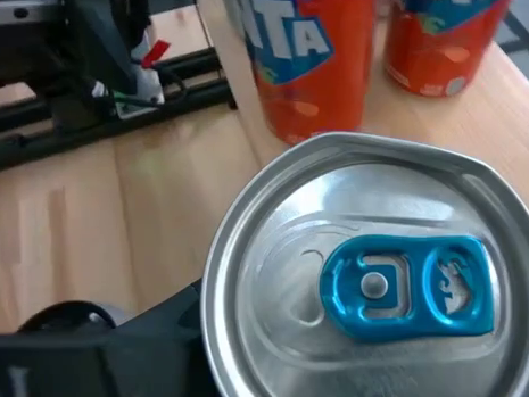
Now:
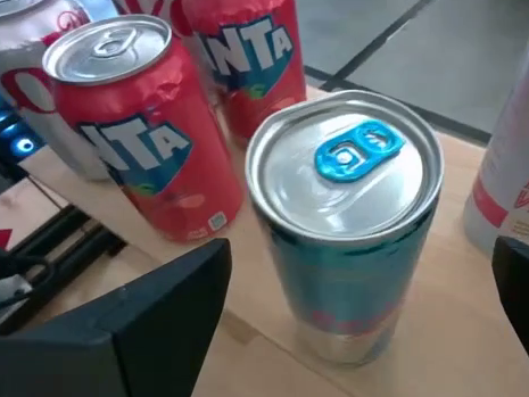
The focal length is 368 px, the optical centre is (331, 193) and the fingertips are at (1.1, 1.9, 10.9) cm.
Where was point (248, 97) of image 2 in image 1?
[420, 27]
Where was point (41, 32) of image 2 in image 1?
out of view
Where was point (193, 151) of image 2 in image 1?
[330, 61]
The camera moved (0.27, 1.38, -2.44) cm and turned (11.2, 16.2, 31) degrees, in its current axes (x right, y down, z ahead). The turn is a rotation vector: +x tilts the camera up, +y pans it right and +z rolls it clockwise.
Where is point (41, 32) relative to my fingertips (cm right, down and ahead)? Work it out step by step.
Match in image 1: out of view, so can't triangulate
Estimated depth ≈ 19.3 cm
Right of the camera ≈ -15.4 cm
Down from the camera ≈ -8.6 cm
From the fingertips = (right, down, depth) − fingertips = (-15.4, -8.6, 19.3) − (1.1, 1.9, 10.9) = (-16.5, -10.5, 8.4) cm
Is that point where the fingertips would close? no
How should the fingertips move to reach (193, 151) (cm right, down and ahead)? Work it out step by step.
Match in image 1: (330, 61)
Lens distortion: small
Without the rotation = (330, 61) rotated by (-11.2, -16.2, -31) degrees = (179, 177)
Parallax in y = 177 − 151 = 26 px
Pixels from centre = 177 − 193 = -16 px
Depth = (focal length × move down − pixels from centre × move ahead) ÷ parallax = (368 × 1.38 − (-16) × (-2.44)) ÷ 26 = (507.84 − 39.04) ÷ 26 = 468.8 ÷ 26 = 18.0 cm
Right of the camera = (x − centre x) × depth ÷ focal length = (193 − 331) × 18.0 ÷ 368 = -6.8 cm
Down from the camera = (y − centre y) × depth ÷ focal length = (151 − 193) × 18.0 ÷ 368 = -2.1 cm
From the fingertips = (right, down, depth) − fingertips = (-6.8, -2.1, 18.0) − (1.1, 1.9, 10.9) = (-7.9, -4.0, 7.1) cm
Is that point where the fingertips would close? no
